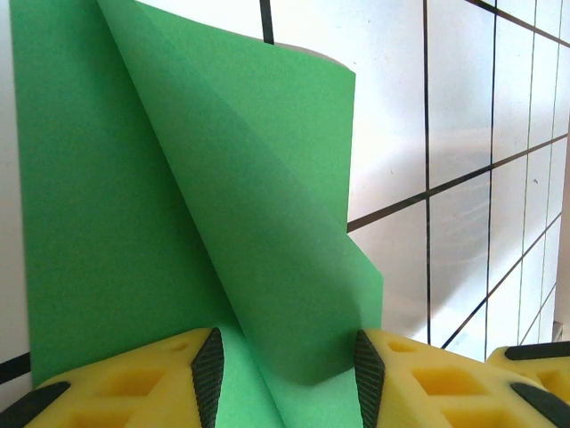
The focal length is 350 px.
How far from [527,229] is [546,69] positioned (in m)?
0.153

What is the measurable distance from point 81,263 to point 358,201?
99mm

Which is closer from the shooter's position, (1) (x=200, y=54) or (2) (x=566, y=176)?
(1) (x=200, y=54)

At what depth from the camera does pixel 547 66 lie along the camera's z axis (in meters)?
0.330

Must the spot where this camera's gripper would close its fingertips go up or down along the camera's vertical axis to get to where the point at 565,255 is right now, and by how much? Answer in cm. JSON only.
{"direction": "down", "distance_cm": 2.6}

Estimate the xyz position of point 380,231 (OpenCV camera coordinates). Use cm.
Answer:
(4.2, 0.7, 15.4)

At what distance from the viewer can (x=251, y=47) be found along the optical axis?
94mm

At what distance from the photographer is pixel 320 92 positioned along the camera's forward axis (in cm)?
11.4

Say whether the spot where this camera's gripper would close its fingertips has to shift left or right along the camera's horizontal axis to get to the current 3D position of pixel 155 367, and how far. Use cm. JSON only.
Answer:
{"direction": "left", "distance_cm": 2.7}

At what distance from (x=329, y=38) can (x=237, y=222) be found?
0.078 meters

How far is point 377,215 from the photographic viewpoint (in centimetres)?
15.0

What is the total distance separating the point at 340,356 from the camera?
0.094 meters

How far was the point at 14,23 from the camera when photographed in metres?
0.062

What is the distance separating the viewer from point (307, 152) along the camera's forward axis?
112mm

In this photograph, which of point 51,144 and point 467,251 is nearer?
point 51,144

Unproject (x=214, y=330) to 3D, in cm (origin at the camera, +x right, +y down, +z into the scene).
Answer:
(-1.7, 2.9, 8.9)

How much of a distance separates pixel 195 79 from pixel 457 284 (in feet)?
0.691

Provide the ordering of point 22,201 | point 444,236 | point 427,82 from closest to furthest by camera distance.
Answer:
1. point 22,201
2. point 427,82
3. point 444,236

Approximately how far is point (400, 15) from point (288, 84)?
0.262 feet

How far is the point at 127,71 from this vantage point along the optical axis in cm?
7.6

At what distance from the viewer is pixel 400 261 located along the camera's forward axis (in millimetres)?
169

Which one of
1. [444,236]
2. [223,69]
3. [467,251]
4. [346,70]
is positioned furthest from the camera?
[467,251]

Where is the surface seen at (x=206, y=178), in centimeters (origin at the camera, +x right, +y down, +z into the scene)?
(-1.7, -0.8, 7.7)

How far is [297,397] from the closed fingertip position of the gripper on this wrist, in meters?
0.017

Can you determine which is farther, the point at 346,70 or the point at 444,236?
the point at 444,236

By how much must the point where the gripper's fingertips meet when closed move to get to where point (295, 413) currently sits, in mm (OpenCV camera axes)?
(2, 23, 7)

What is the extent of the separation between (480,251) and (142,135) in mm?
245
